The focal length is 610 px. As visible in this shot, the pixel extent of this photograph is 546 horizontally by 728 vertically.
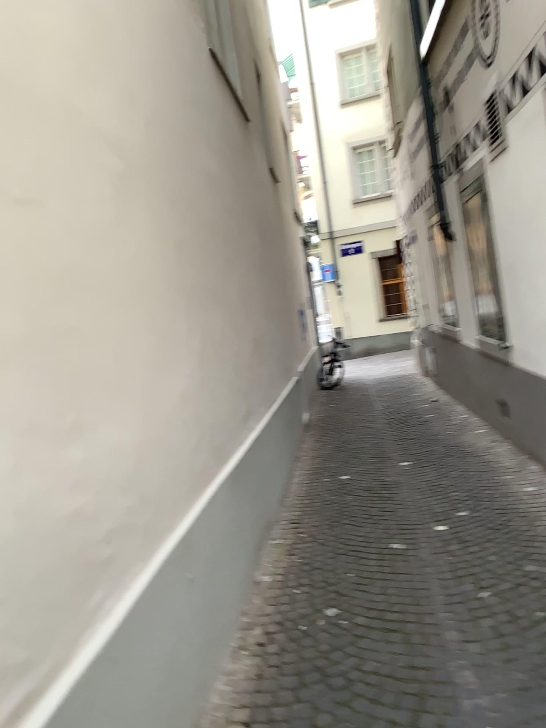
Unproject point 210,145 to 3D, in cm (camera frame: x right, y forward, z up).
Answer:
(-41, 394, 141)

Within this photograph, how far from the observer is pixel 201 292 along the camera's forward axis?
3.26 m

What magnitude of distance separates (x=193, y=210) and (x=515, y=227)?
8.88ft

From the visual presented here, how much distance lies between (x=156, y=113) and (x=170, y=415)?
4.55 feet

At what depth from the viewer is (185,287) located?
9.60ft

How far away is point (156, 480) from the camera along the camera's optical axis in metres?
2.25

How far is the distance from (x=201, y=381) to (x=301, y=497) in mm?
2145

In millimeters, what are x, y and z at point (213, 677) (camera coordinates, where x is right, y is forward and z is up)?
(-246, 2459, -1276)

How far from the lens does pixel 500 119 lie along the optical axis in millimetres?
4551

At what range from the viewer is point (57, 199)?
174 cm

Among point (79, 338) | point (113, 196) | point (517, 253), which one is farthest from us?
point (517, 253)

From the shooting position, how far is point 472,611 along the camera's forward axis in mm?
2869

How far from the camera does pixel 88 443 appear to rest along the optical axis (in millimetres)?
1752

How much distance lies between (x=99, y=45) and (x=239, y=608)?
258cm

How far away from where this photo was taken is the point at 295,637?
2.81 m

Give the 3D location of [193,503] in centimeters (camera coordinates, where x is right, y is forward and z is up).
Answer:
(-35, 263, -61)

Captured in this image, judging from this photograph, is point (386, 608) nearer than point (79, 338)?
No

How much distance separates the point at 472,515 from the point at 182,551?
244 cm

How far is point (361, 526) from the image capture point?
4164mm

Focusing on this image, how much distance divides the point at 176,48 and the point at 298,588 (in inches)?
120

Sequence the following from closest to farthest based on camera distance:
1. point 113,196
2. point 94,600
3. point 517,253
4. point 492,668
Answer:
1. point 94,600
2. point 113,196
3. point 492,668
4. point 517,253

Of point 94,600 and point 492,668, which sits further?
point 492,668

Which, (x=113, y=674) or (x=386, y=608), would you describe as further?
(x=386, y=608)
